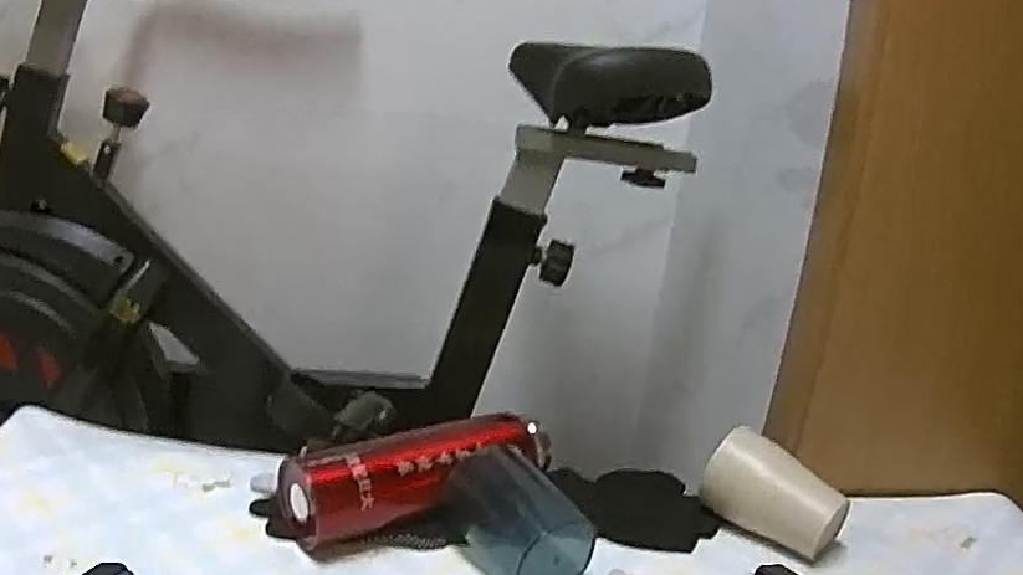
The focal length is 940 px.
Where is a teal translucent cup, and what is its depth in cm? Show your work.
Location: (527, 528)
Edge pixels: (474, 566), (556, 487)
Span in pixels = √((556 − 474)² + (566 − 487)²) = 114 px
Physical span ≈ 7.4 cm
Depth = focal length × physical span / span in pixels = 940 × 7.4 / 114 = 61.0 cm
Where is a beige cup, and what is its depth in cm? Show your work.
Location: (776, 491)
Edge pixels: (750, 535), (798, 460)
Span in pixels = √((798 − 750)² + (535 − 460)²) = 89 px
Physical span ≈ 6.3 cm
Depth = focal length × physical span / span in pixels = 940 × 6.3 / 89 = 66.5 cm
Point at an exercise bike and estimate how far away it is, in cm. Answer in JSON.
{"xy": [158, 311], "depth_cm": 105.6}
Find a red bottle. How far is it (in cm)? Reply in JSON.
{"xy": [413, 481], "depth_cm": 61.0}
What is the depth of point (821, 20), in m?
0.730
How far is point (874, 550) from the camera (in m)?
0.636
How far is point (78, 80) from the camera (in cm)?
115.8
